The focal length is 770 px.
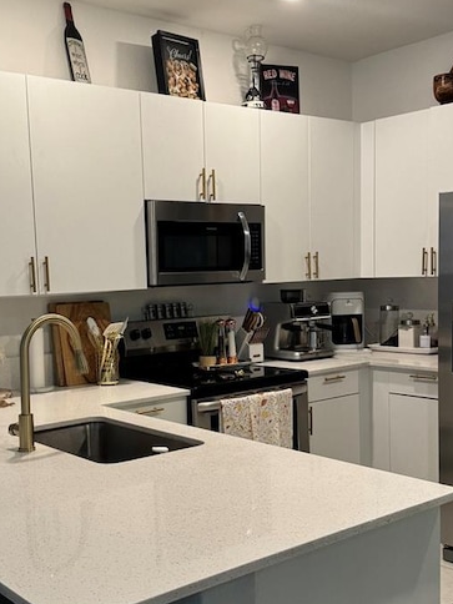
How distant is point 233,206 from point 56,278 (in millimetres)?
1069

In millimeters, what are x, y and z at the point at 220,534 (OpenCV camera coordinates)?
(-13, 487, 1596)

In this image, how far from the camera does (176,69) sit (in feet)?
13.0

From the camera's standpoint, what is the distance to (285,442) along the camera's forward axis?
382cm

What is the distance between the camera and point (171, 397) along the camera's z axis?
338 cm

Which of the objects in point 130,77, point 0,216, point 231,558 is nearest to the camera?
point 231,558

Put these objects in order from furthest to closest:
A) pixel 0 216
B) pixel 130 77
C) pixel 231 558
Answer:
pixel 130 77
pixel 0 216
pixel 231 558

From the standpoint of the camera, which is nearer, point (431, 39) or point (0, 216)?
point (0, 216)

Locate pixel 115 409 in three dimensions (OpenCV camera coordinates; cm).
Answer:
(-45, 43, 307)

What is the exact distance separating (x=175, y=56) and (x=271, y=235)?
104 cm

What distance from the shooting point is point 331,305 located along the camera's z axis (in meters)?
4.77

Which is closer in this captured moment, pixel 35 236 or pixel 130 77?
pixel 35 236

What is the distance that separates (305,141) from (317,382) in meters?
1.34

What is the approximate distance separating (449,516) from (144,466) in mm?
2138

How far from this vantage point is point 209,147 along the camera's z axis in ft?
12.8

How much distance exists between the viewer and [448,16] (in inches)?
167

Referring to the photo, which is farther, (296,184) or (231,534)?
(296,184)

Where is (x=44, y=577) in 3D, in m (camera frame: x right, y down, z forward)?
(-0.34, 0.51, 1.39)

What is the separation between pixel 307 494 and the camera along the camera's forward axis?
186 centimetres

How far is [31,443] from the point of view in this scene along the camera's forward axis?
2.35 m

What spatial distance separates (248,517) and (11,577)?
0.55 m

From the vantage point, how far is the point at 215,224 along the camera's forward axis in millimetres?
3891

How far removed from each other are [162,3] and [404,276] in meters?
2.01
